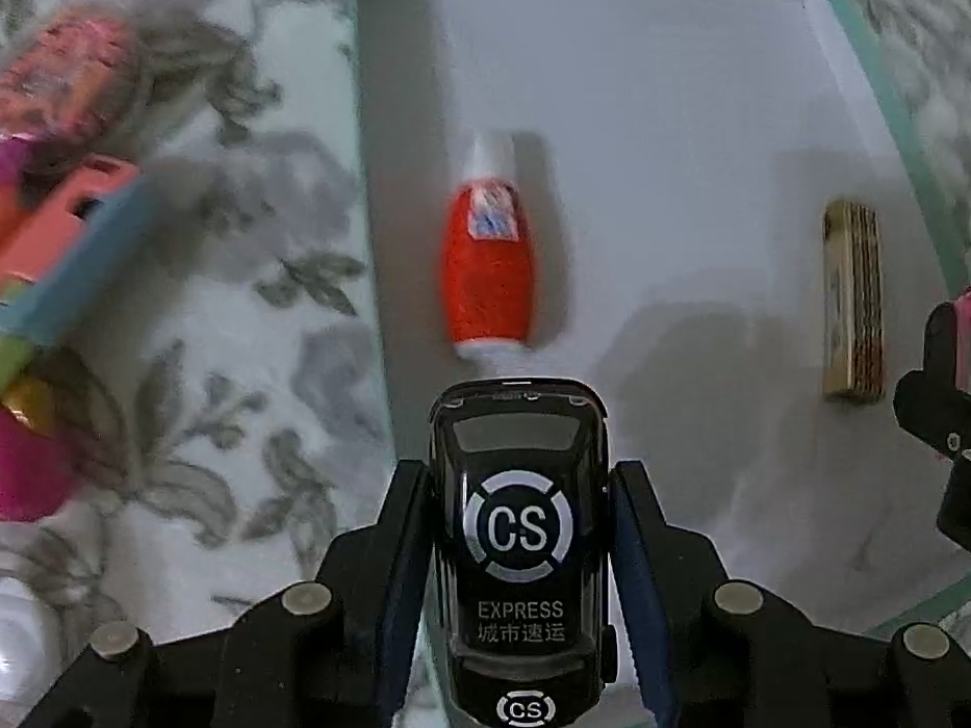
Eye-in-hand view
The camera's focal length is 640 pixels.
### Using a heat-style depth colormap where near is light and far is dark, would the tan ridged block at (851, 299) or the black toy car be the lighter patch? Answer the tan ridged block at (851, 299) or the black toy car.
The black toy car

### After a quarter turn clockwise of the image, which of the black toy car or the red glue bottle at (487, 251) lies closer to the left edge?
The black toy car

### If your gaze crosses the photo side to side and lands on the red glue bottle at (487, 251) earlier than the tan ridged block at (851, 299), which edge is it heading toward, left or right?
Right

### Does a band rising from the image's bottom edge touch the black toy car before it touches the tan ridged block at (851, 299)?
Yes

### Would a block dropped immediately to the image-right of the tan ridged block at (851, 299) crowd the space between the tan ridged block at (851, 299) and the red glue bottle at (487, 251)?
No

### To stretch a string straight from the camera to one object, which needs the shorter string, the black toy car or the tan ridged block at (851, 299)?
The black toy car

